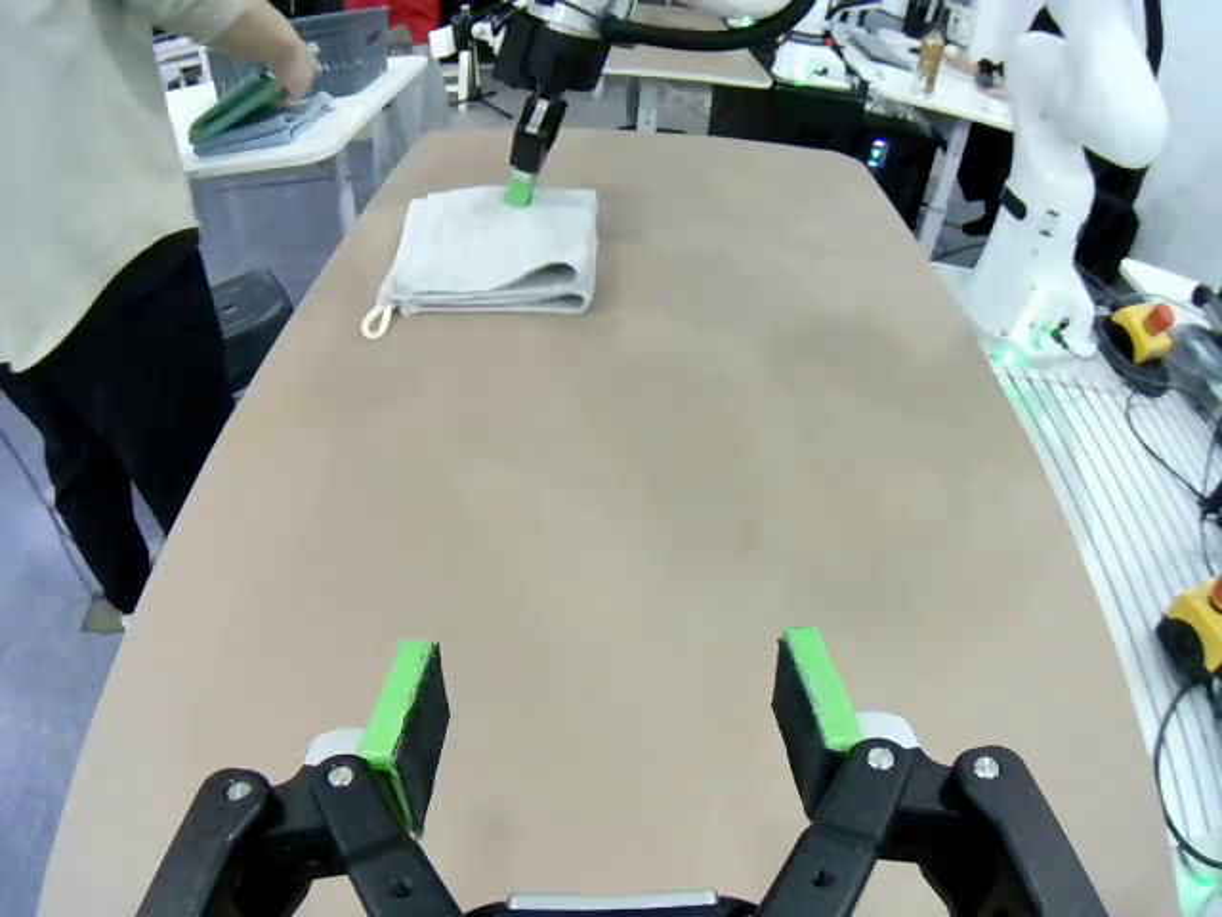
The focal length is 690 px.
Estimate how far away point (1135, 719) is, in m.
0.308
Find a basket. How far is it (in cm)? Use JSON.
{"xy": [350, 39], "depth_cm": 95.1}
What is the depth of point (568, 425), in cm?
45.5
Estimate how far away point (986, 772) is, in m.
0.092
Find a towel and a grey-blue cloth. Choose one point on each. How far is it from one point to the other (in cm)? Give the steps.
Towel: at (478, 253), depth ≈ 56.4 cm
Grey-blue cloth: at (277, 128), depth ≈ 82.1 cm
Difference in the image plane ≈ 46.5 cm
Depth difference = 82.1 − 56.4 = 25.7 cm
Straight-line distance = √(difference in the image plane² + depth difference²) = √(46.5² + 25.7²) = 53.1 cm
